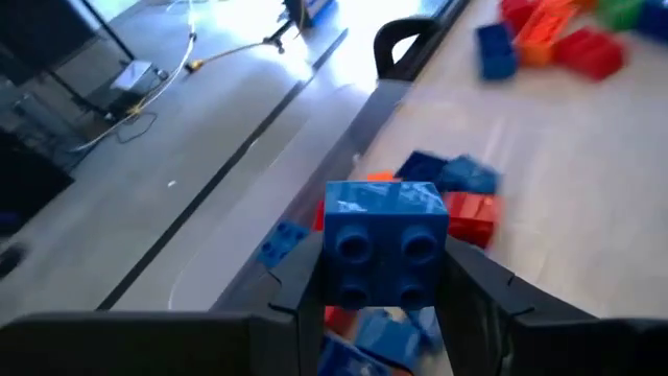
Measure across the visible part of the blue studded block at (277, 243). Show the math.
Real size ≈ 3.3 cm
Edges: (260, 261), (296, 226)
Apparent size = √((296 - 260)² + (261 - 226)²) = 50 px
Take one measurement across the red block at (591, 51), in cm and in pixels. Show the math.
Real size ≈ 3.8 cm
Edges: (581, 74), (600, 32)
Apparent size = √((600 - 581)² + (74 - 32)²) = 46 px
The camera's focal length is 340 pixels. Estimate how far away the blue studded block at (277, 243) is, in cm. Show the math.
Depth = focal length · real size / apparent size = 340 · 3.3 / 50 = 22.4 cm
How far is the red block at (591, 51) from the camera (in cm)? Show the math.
Depth = focal length · real size / apparent size = 340 · 3.8 / 46 = 28.1 cm
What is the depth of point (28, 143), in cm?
212.9
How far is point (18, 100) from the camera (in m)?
2.178
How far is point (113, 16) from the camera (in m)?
3.546
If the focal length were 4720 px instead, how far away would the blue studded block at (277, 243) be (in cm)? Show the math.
Depth = focal length · real size / apparent size = 4720 · 3.3 / 50 = 311.5 cm
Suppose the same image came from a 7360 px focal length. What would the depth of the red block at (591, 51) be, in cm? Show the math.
Depth = focal length · real size / apparent size = 7360 · 3.8 / 46 = 608.0 cm
